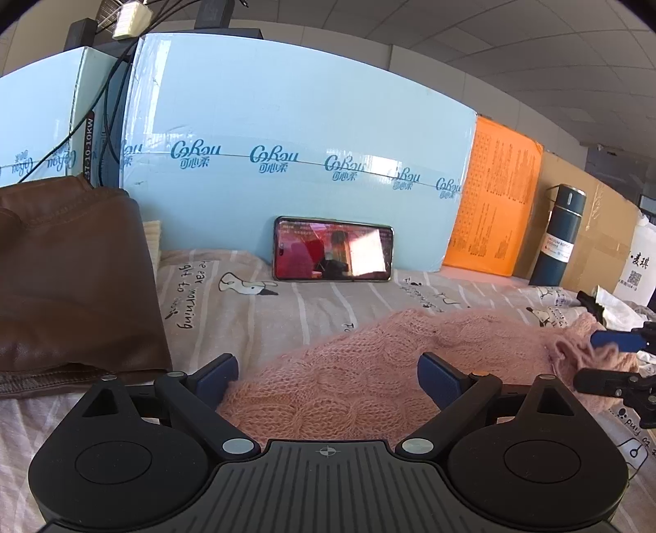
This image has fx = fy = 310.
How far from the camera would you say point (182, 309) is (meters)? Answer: 0.235 m
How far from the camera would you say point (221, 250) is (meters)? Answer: 0.327 m
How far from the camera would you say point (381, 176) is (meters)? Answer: 0.368 m
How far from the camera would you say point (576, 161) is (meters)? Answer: 4.130 m
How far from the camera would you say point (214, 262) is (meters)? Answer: 0.305 m
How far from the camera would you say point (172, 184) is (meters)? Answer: 0.283 m
